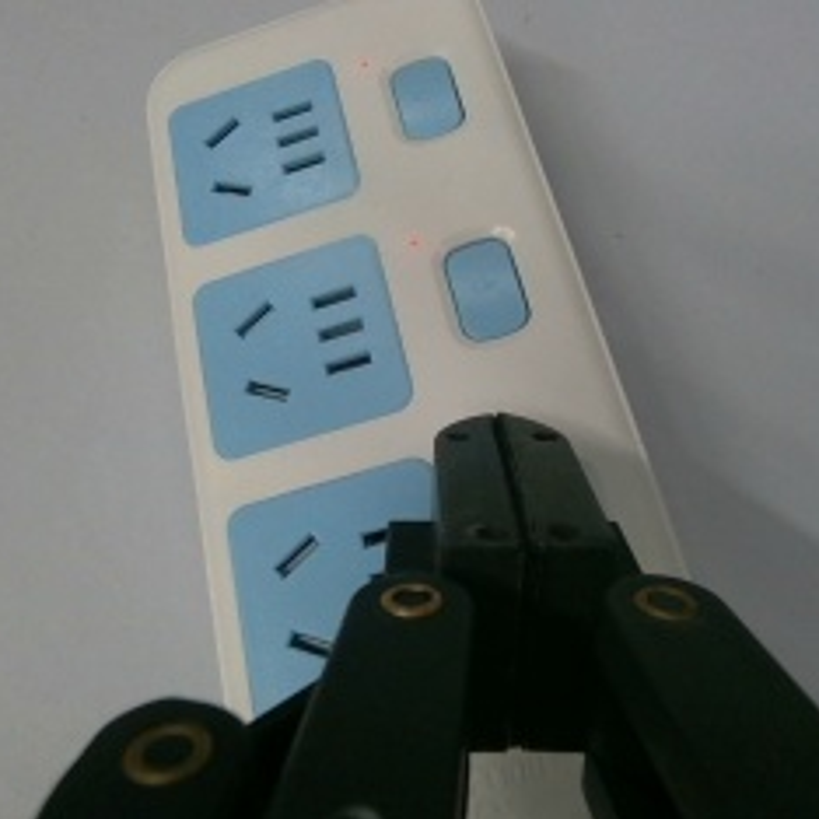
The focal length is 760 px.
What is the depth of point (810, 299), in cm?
14.5
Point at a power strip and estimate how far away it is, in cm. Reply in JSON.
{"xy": [383, 313], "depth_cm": 12.7}
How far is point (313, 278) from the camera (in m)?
0.131
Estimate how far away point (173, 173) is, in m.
0.145
